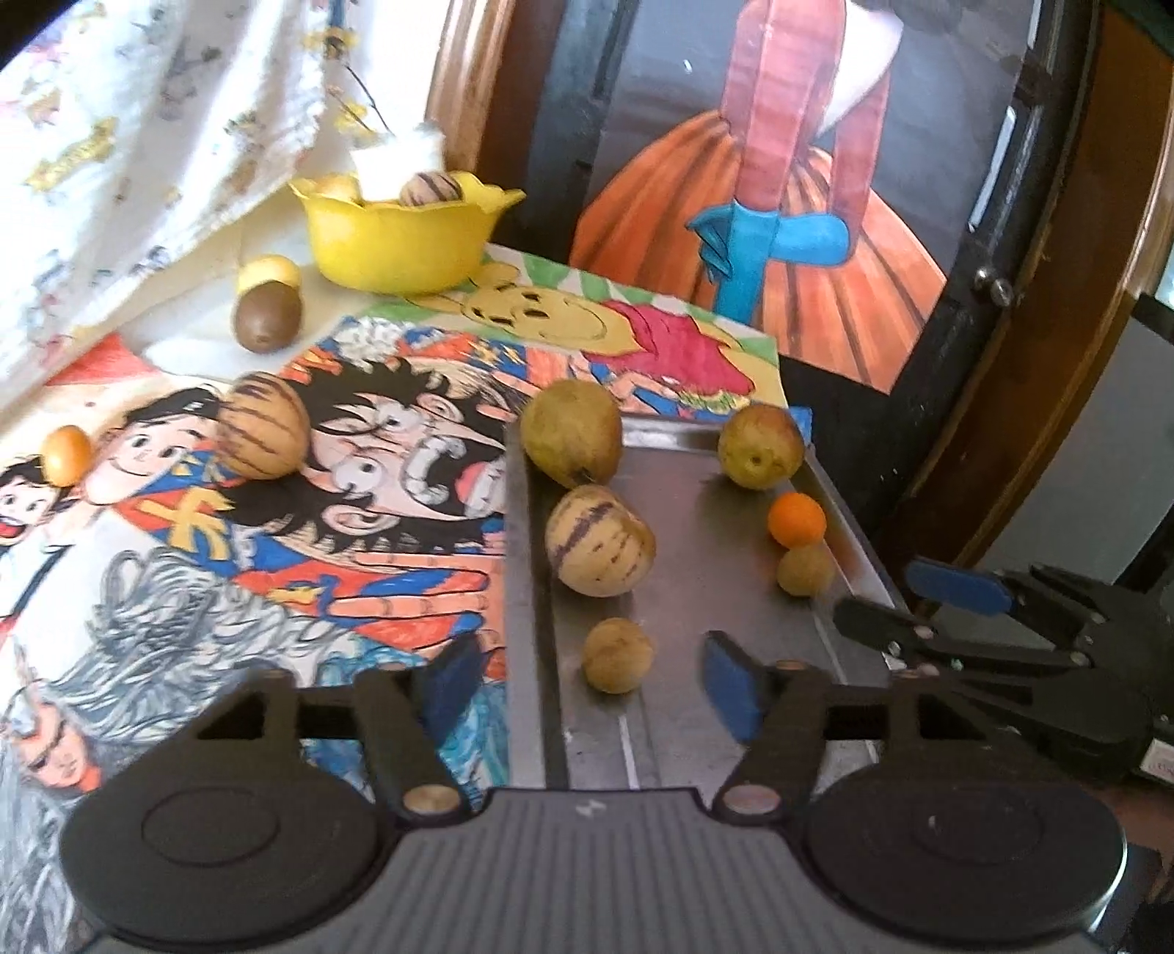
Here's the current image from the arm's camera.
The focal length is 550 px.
1. As seen in the frame, should the small brown fruit at pixel 618,655 be carried up or down to reach the pear-like fruit at pixel 760,446?
up
2. Fingers open to 20 mm. Is the striped melon at pixel 600,541 too wide for them?
yes
3. Is the striped fruit at pixel 263,425 found to the left or right of the small brown fruit at pixel 618,655 in this wrist-cam image?
left
4. Relative to the metal tray at pixel 705,558, tell me if the striped fruit at pixel 263,425 is right or left in the image.
left
5. Please say whether the pear-like fruit at pixel 760,446 appears left or right of the striped fruit at pixel 263,425 in the photo.
right
6. i need to know: does the yellow bowl at pixel 400,242 go farther from the camera or closer to the camera when it's moved to the striped melon at pixel 600,541?
closer
